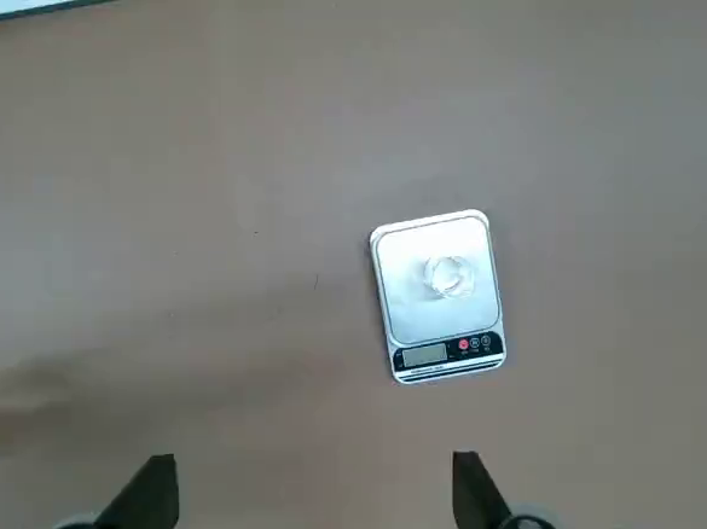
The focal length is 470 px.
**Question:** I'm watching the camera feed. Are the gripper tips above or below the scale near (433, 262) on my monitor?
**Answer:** The gripper tips appear below the scale near (433, 262) in the image.

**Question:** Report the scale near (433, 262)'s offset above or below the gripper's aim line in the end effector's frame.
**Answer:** Should be 42 millimetres up.

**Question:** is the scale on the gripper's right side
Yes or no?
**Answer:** Yes.

